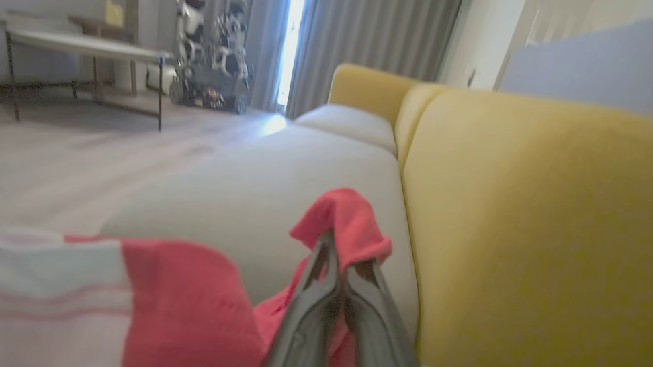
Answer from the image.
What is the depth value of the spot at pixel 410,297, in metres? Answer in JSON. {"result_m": 0.536}
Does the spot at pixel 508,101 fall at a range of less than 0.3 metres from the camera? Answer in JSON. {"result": false}
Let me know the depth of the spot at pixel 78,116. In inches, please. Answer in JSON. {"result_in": 83.1}
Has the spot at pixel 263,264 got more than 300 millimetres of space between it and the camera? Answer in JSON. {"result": true}
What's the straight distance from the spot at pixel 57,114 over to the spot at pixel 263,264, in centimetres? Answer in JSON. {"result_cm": 224.8}
